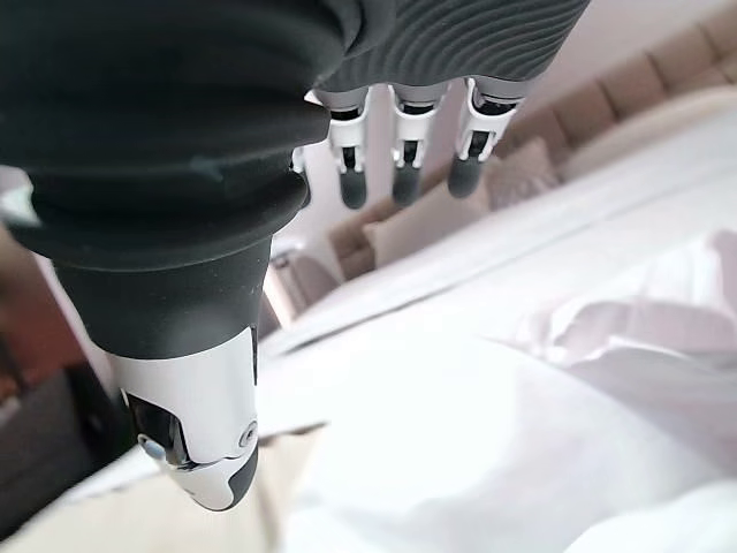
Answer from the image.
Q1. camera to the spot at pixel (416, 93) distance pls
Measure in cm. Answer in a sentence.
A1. The depth of the spot at pixel (416, 93) is 13.0 centimeters.

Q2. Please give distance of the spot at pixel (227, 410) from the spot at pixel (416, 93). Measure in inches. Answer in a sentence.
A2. From the spot at pixel (227, 410) to the spot at pixel (416, 93) it is 4.8 inches.

